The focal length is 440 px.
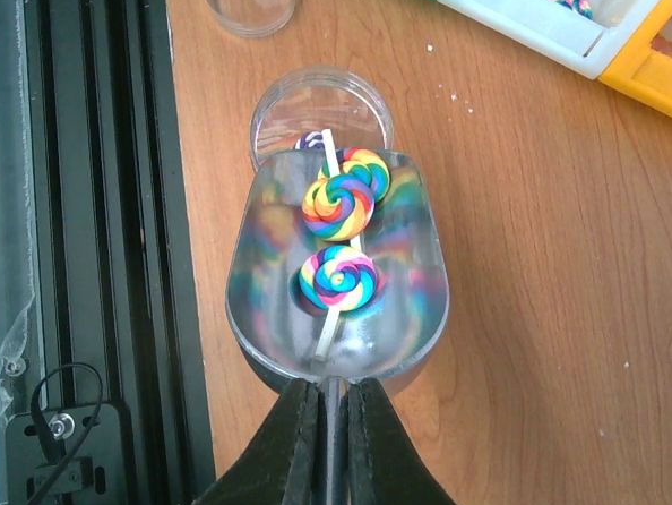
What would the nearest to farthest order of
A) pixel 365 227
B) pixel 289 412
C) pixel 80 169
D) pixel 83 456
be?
pixel 289 412
pixel 365 227
pixel 83 456
pixel 80 169

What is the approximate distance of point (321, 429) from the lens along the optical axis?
3.12 inches

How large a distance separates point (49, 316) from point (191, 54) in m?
0.20

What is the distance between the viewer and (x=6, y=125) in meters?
0.30

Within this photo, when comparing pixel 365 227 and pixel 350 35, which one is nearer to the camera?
pixel 365 227

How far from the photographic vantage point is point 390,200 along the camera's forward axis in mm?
153

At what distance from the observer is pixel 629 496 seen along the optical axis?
0.948ft

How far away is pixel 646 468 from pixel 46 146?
45.6 cm

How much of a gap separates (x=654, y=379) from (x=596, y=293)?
0.221 feet

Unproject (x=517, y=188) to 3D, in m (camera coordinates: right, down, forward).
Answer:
(0.127, -0.045, 0.311)

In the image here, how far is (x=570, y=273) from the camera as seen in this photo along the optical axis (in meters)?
0.30

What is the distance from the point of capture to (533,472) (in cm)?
28.8

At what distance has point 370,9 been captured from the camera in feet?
1.06

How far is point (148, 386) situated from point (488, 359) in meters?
0.22

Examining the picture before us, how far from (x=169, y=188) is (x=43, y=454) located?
0.609 feet

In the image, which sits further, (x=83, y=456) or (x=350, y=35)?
(x=350, y=35)

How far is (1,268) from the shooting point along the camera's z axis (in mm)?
286

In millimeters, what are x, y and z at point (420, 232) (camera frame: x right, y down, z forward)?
(26, -6, 136)

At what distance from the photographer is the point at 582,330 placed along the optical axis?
30.1 centimetres

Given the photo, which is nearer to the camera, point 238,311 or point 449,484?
point 238,311

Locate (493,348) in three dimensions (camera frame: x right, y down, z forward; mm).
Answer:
(105, 64, 297)

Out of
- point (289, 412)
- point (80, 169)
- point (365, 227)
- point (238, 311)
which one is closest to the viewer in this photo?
point (289, 412)

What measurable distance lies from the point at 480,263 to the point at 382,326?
19.9cm
